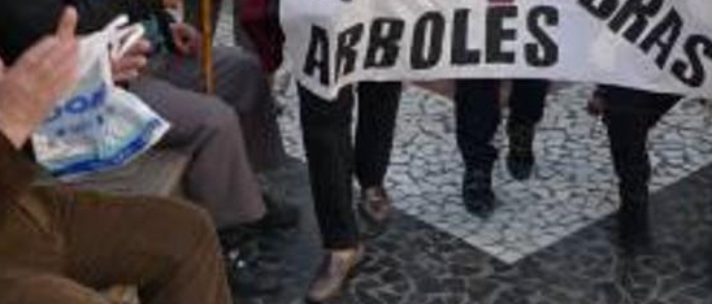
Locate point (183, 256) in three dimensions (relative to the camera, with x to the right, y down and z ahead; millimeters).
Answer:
(-366, 223, 2899)

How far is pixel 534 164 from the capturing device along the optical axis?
4.53 metres

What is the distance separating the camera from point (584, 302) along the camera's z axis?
3.65 metres

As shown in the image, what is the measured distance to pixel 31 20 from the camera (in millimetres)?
3257

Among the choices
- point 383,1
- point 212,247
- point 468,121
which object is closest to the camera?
point 212,247

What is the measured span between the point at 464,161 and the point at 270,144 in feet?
2.28

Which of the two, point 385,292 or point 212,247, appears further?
point 385,292

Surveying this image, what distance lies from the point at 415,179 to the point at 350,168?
2.63 feet

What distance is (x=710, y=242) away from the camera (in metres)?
3.99

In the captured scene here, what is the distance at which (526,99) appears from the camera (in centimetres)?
438

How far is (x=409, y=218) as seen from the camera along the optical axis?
4156 mm

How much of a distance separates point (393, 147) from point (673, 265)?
1.21 meters

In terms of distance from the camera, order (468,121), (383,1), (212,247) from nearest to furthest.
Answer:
(212,247) < (383,1) < (468,121)

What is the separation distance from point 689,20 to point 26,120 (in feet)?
6.17

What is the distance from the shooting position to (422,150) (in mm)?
4691

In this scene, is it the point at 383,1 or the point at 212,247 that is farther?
the point at 383,1

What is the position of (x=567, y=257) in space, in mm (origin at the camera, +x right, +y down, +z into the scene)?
(617, 309, 3882)

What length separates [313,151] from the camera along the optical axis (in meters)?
3.60

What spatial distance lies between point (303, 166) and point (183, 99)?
3.68 feet

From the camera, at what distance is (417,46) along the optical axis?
3.62m

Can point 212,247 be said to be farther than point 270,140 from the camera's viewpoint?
No

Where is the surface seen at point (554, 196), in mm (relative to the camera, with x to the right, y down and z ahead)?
(641, 145, 4294)

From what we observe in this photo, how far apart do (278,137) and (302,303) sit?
59 cm
